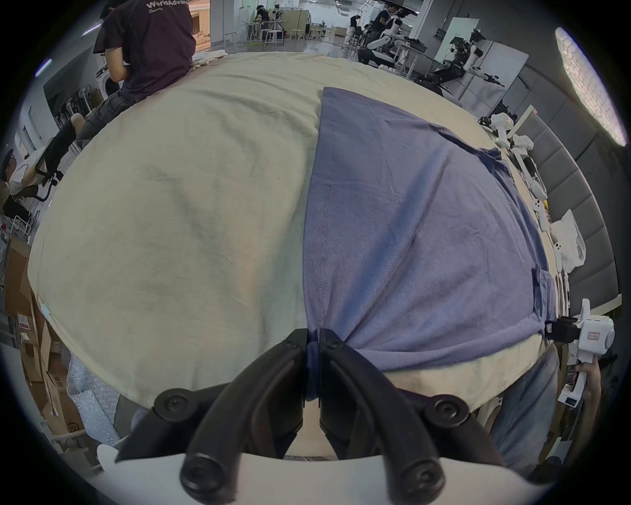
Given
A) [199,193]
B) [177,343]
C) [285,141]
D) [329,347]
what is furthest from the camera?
[285,141]

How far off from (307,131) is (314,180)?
0.10 metres

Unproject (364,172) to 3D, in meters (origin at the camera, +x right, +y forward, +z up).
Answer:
(0.059, 0.206, 0.097)

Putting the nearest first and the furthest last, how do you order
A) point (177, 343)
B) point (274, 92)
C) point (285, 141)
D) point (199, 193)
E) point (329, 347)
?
1. point (329, 347)
2. point (177, 343)
3. point (199, 193)
4. point (285, 141)
5. point (274, 92)

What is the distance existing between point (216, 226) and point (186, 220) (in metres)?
0.04

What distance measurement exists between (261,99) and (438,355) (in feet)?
1.49

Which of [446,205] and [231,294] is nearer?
[231,294]

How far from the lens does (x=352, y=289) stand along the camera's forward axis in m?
0.15

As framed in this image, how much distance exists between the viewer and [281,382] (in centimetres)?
6.5

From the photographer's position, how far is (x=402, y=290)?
0.527ft

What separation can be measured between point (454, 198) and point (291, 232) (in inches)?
9.91

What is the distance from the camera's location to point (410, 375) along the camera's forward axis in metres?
0.14

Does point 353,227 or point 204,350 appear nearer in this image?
point 204,350

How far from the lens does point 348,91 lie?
315 millimetres

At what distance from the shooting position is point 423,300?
0.528ft

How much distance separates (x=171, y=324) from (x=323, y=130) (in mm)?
293

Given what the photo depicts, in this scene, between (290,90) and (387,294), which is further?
(290,90)

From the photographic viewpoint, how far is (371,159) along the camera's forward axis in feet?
0.72

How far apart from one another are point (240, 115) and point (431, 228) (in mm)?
322

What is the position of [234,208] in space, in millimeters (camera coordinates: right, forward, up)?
(-78, 164, 43)

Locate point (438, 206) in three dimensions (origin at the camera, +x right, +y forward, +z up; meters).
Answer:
(0.167, 0.214, 0.064)

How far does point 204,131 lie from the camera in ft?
0.67

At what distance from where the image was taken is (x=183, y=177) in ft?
0.56
